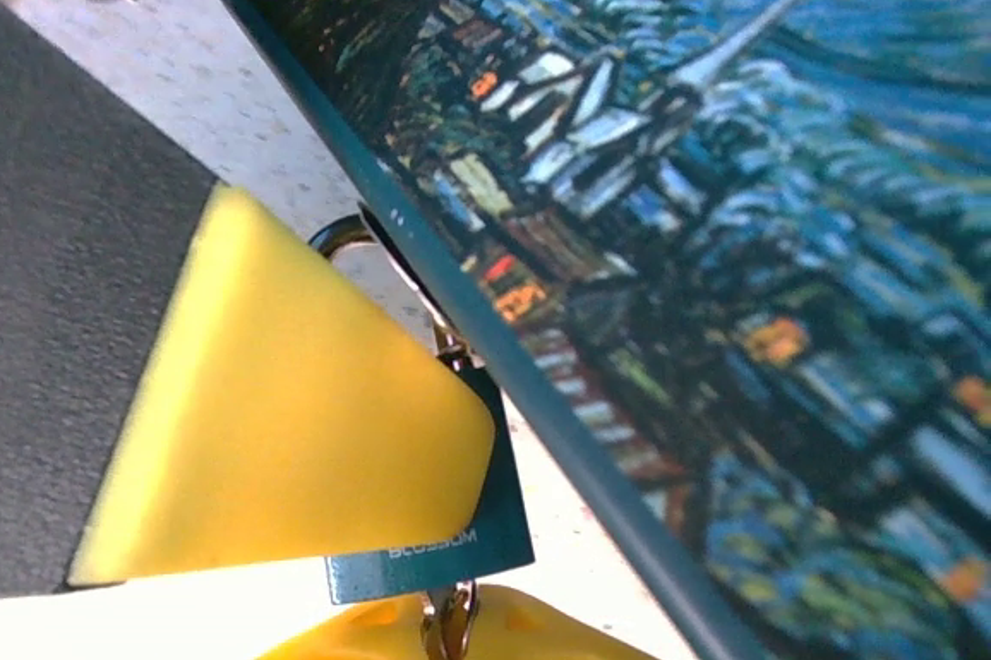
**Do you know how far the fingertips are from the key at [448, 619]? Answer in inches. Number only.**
0.6

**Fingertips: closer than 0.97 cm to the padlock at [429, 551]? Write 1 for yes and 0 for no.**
0

